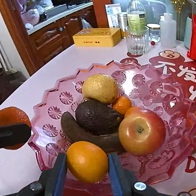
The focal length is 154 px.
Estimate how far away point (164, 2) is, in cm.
45.1
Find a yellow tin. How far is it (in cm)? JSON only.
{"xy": [97, 37], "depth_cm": 54.7}
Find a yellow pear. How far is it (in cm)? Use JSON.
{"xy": [99, 88], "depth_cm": 26.2}
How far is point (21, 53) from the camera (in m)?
1.153
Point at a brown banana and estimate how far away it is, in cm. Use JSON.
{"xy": [79, 136], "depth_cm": 25.0}
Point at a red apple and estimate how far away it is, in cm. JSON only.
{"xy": [141, 131], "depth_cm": 19.8}
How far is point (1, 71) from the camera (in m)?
1.208
